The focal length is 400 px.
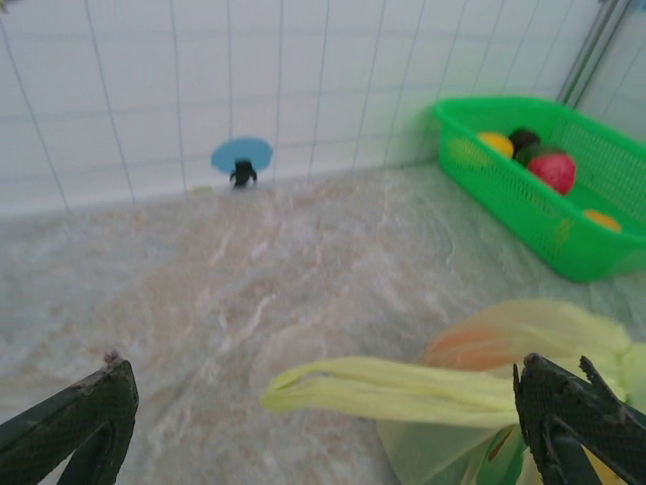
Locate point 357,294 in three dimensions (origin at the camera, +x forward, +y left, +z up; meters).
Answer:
(0.424, -0.038, -0.053)

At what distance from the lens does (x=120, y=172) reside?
0.511m

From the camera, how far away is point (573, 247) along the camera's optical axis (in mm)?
439

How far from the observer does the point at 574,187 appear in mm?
642

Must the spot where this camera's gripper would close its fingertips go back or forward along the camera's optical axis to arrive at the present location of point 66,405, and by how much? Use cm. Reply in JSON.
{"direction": "back", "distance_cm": 2.5}

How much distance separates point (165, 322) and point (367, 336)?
19.3cm

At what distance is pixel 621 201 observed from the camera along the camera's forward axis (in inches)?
23.06

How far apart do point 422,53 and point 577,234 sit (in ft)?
1.121

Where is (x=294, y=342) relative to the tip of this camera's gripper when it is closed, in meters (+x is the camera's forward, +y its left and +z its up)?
(0.274, 0.027, -0.058)

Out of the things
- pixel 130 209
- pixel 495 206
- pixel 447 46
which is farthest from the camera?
pixel 447 46

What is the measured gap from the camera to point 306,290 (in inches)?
16.55

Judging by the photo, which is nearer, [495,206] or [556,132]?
[495,206]

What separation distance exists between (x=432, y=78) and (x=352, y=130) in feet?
0.495

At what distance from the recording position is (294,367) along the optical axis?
0.349 meters

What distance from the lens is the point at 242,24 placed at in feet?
1.517

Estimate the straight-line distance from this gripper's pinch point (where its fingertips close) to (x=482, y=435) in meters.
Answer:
0.172

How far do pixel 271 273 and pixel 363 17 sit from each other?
0.357 meters

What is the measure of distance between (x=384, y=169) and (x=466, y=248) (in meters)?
0.242

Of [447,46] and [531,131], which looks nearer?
[447,46]

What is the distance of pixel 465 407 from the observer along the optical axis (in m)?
0.182

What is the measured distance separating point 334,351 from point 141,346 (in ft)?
0.567

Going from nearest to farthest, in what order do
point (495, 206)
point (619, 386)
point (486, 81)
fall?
point (619, 386) < point (495, 206) < point (486, 81)

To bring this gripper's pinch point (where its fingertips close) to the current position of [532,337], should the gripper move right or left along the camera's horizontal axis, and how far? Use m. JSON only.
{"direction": "right", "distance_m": 0.125}

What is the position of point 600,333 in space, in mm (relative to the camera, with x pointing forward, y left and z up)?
(216, -153, -49)

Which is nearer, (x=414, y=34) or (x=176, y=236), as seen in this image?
(x=176, y=236)

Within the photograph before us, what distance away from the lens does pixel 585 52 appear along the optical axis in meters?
0.702

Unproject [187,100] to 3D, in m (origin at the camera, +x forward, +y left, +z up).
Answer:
(0.490, 0.168, 0.179)
